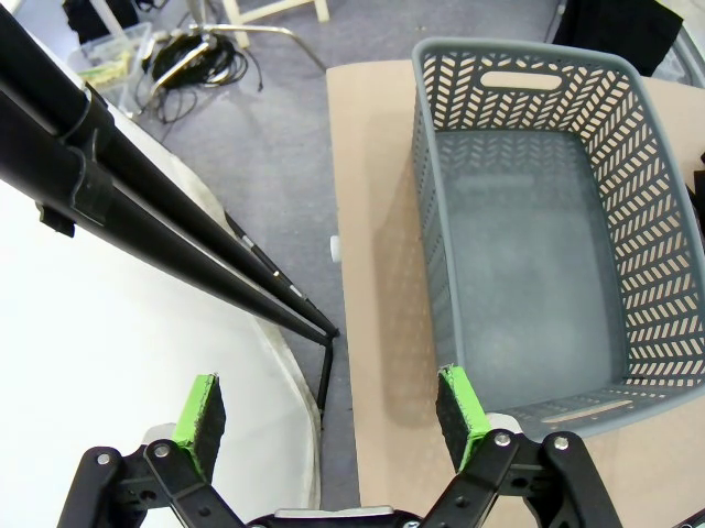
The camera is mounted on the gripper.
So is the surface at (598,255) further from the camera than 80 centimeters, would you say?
No.
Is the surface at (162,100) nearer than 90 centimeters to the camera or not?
No.
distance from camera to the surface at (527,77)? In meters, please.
Approximately 0.333 meters.
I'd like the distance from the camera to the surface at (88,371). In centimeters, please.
Approximately 42.1 centimeters.
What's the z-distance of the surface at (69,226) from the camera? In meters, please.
Approximately 0.145 meters.
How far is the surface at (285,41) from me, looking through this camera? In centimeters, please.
Approximately 153.7 centimeters.
